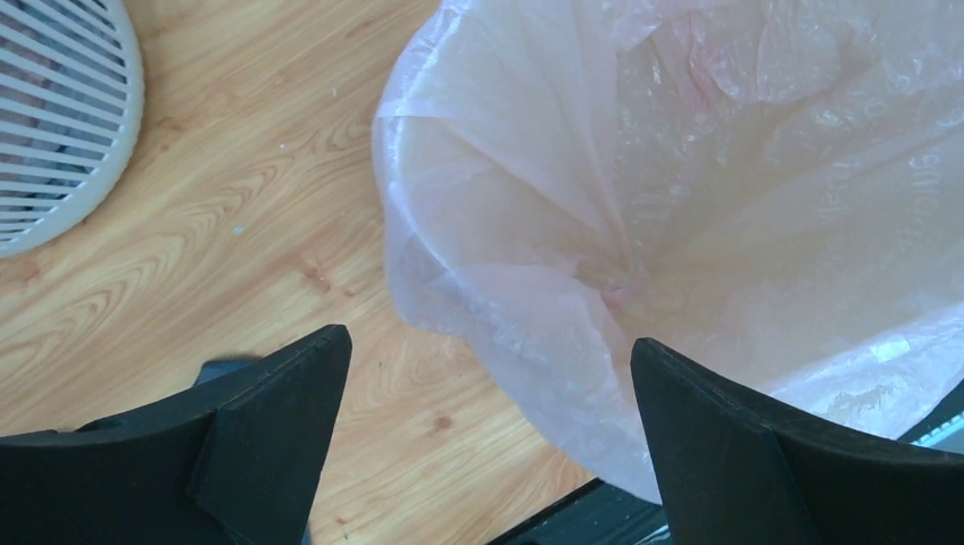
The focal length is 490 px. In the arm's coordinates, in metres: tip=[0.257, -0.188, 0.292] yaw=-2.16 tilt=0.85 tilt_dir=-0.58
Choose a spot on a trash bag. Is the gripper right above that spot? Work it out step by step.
Trash bag: pixel (671, 165)
Where the gripper would land: (489, 331)
Gap right in the picture ≈ 0.116 m
Gap up in the picture ≈ 0.092 m
Picture right, in the arm's axes = (cos(yaw), sin(yaw)) = (cos(-2.16), sin(-2.16)) = (-0.556, -0.831)
Picture up, in the arm's axes = (-sin(yaw), cos(yaw)) = (0.831, -0.556)
Move = gap right × picture right + gap up × picture up = 0.116 × (-0.556, -0.831) + 0.092 × (0.831, -0.556) = (0.012, -0.148) m
Target = tip + move = (0.257, -0.188) + (0.012, -0.148) = (0.269, -0.336) m
Length of the move = √(0.012² + (-0.148)²) = 0.148 m
Lined up (within 0.02 m)? 0.148 ≥ 0.02, so no
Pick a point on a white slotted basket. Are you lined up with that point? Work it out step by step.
White slotted basket: pixel (72, 74)
Where the gripper would land: (489, 331)
Gap right in the picture ≈ -0.278 m
Gap up in the picture ≈ 0.143 m
Picture right, in the arm's axes = (cos(yaw), sin(yaw)) = (cos(-2.16), sin(-2.16)) = (-0.556, -0.831)
Picture up, in the arm's axes = (-sin(yaw), cos(yaw)) = (0.831, -0.556)
Move = gap right × picture right + gap up × picture up = -0.278 × (-0.556, -0.831) + 0.143 × (0.831, -0.556) = (0.273, 0.152) m
Target = tip + move = (0.257, -0.188) + (0.273, 0.152) = (0.530, -0.036) m
Length of the move = √(0.273² + 0.152²) = 0.312 m
Lined up (within 0.02 m)? 0.312 ≥ 0.02, so no
